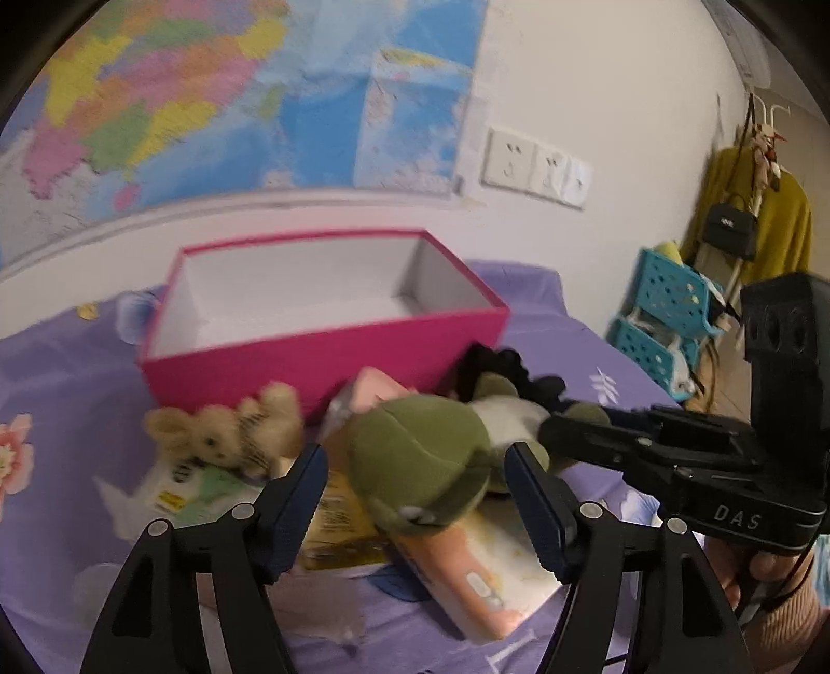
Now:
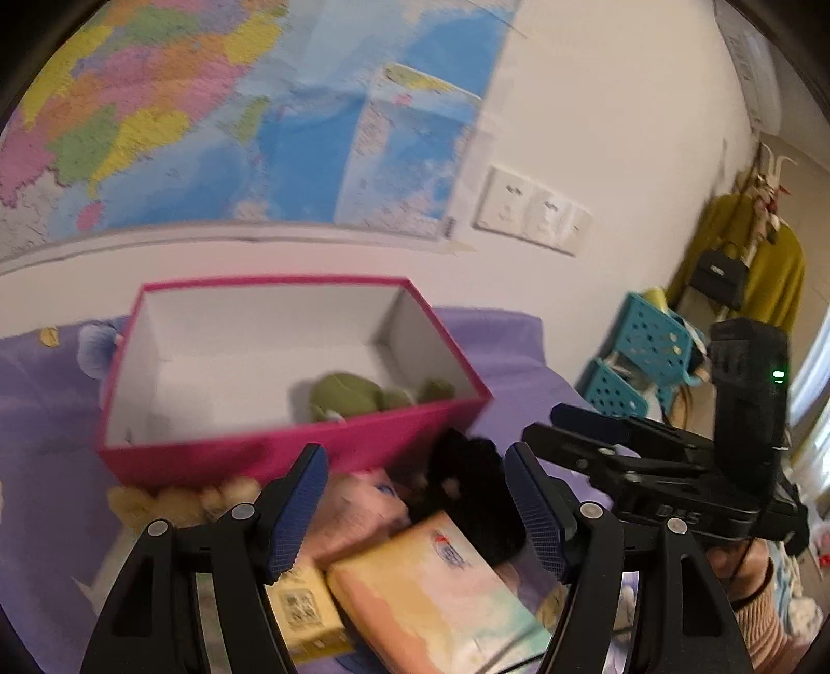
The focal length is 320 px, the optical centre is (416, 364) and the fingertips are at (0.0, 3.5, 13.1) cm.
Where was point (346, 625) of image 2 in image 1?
[380, 534]
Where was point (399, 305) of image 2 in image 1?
[420, 253]
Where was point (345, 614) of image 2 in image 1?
[379, 528]
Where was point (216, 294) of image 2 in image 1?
[251, 251]
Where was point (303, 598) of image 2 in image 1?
[336, 502]
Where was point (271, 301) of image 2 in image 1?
[302, 255]
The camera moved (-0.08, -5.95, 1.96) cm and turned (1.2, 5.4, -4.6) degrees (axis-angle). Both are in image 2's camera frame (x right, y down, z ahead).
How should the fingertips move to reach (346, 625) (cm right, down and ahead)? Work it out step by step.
Match in image 1: (380, 534)
Lens distortion: too large to triangulate
Estimated depth ≈ 14.9 cm
Right of the camera ≈ -4.4 cm
Down from the camera ≈ 16.4 cm
Offset = (right, down, depth) − fingertips = (-4.4, 16.4, 14.9) − (0.0, 3.5, 13.1) = (-4.4, 12.9, 1.8) cm
Is that point where the fingertips would close? no
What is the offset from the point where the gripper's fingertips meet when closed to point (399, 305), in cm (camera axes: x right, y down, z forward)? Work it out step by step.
Match in image 1: (420, 253)
Lens distortion: too large to triangulate
Estimated depth ≈ 36.0 cm
Right of the camera = (x − centre x) × depth ÷ focal length = (399 − 416) × 36.0 ÷ 320 = -1.9 cm
Down from the camera = (y − centre y) × depth ÷ focal length = (305 − 364) × 36.0 ÷ 320 = -6.6 cm
Offset = (right, down, depth) − fingertips = (-1.9, -6.6, 36.0) − (0.0, 3.5, 13.1) = (-1.9, -10.1, 22.9) cm
Is that point where the fingertips would close? no
